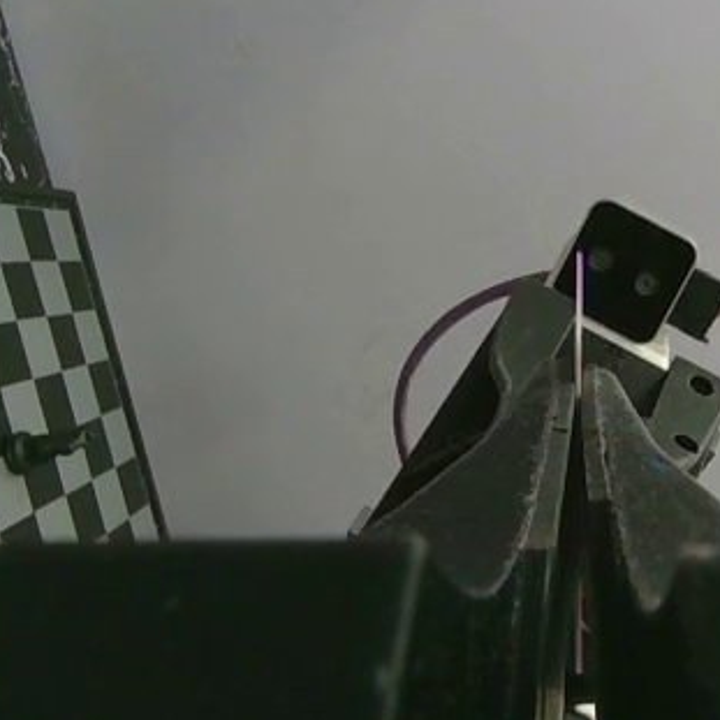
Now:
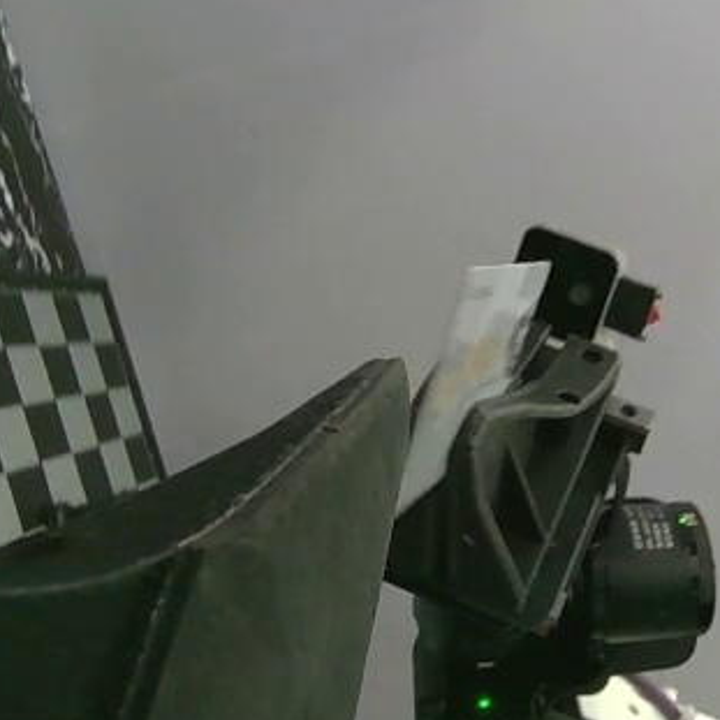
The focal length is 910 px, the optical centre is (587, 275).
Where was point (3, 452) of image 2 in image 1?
out of view
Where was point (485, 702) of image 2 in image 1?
hidden
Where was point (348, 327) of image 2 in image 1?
[331, 260]
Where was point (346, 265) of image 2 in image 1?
[331, 194]
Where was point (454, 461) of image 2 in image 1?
hidden
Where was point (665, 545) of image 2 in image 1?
hidden
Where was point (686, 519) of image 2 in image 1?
hidden
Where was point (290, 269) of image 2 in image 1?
[272, 195]
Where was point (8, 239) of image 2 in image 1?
out of view
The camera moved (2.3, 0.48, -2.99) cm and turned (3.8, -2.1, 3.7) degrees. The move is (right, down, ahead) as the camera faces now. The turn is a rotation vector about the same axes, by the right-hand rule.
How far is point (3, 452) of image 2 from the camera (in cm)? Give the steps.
In image 1: out of view, so can't triangulate
Depth ≈ 49.9 cm
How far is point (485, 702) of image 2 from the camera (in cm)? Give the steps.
In image 1: hidden, so can't triangulate
Depth ≈ 37.3 cm
